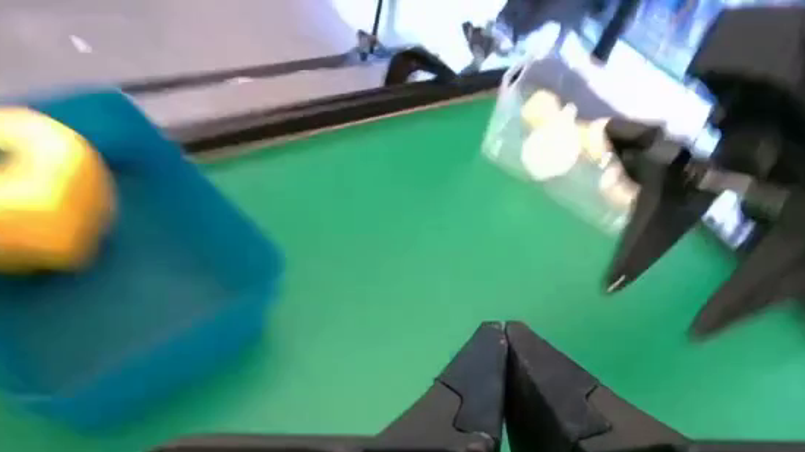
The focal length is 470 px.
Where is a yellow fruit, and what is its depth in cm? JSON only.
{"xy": [47, 190], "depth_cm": 23.5}
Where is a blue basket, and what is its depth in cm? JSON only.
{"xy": [103, 335], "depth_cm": 27.0}
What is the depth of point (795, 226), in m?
0.210
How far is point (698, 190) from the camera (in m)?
0.264
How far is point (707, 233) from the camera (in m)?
0.553
